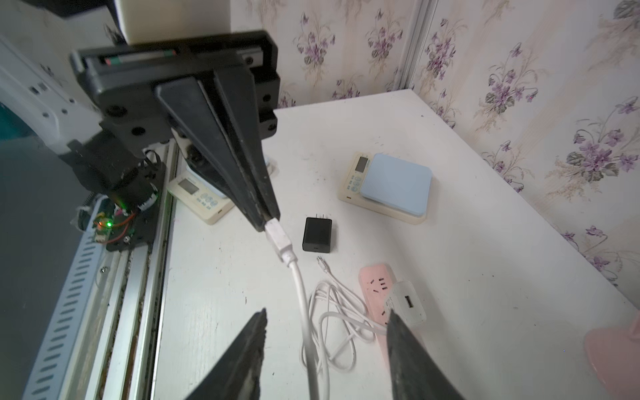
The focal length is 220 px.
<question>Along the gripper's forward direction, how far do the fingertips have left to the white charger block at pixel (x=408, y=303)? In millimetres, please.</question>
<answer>123 millimetres more.</answer>
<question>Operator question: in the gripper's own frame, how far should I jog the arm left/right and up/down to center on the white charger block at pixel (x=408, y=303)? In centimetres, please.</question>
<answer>Shift 10.0 centimetres to the right and 13.2 centimetres down.</answer>
